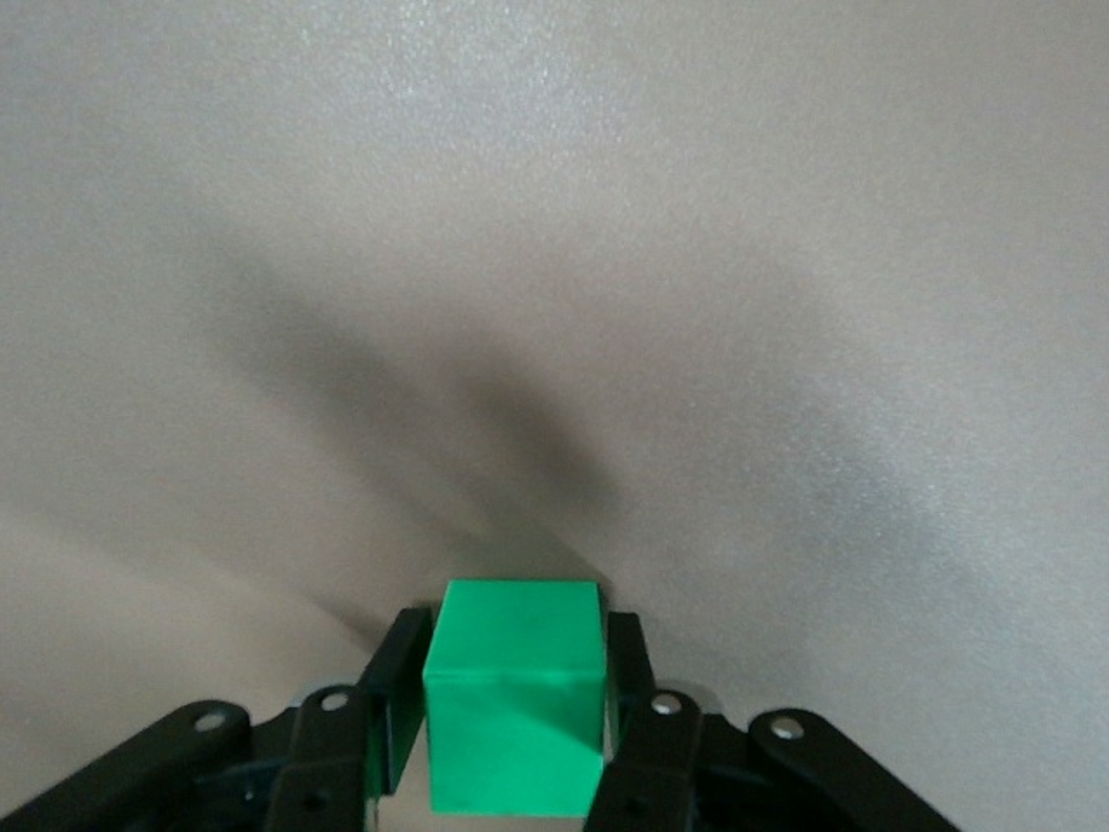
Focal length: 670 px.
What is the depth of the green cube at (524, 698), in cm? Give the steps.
True size ≈ 3.2 cm
Opposite edges: (425, 698), (607, 698)
Apparent size = 607 − 425 = 182 px
Depth = focal length × true size / apparent size = 670 × 3.2 / 182 = 11.8 cm
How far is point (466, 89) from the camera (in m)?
0.128
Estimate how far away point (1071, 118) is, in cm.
12.6
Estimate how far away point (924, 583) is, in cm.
15.1
